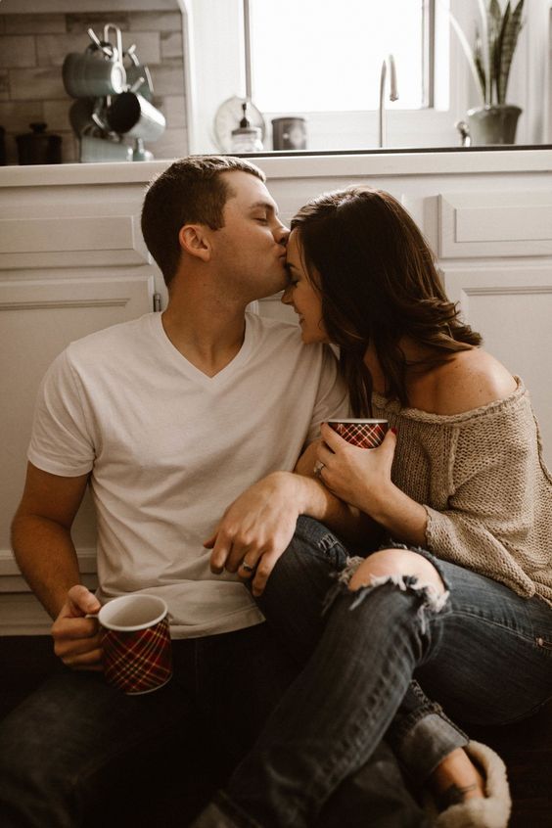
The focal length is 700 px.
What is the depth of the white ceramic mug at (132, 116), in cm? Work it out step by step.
Edge pixels: (105, 118), (165, 118)
Real size: about 13.6 cm
Size in the image = 165 - 105 = 60 px
Distance = focal length * real size / size in the image = 700 * 13.6 / 60 = 158.7 cm
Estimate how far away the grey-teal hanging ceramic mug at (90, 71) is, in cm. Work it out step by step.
Edge pixels: (61, 75), (126, 75)
Real size: about 15.4 cm
Size in the image = 126 - 61 = 65 px
Distance = focal length * real size / size in the image = 700 * 15.4 / 65 = 165.8 cm
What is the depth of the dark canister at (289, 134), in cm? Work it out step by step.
Edge pixels: (271, 134), (306, 134)
Real size: about 9.5 cm
Size in the image = 306 - 271 = 35 px
Distance = focal length * real size / size in the image = 700 * 9.5 / 35 = 190.0 cm
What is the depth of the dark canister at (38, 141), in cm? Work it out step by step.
Edge pixels: (15, 143), (62, 143)
Real size: about 11.9 cm
Size in the image = 62 - 15 = 47 px
Distance = focal length * real size / size in the image = 700 * 11.9 / 47 = 177.2 cm
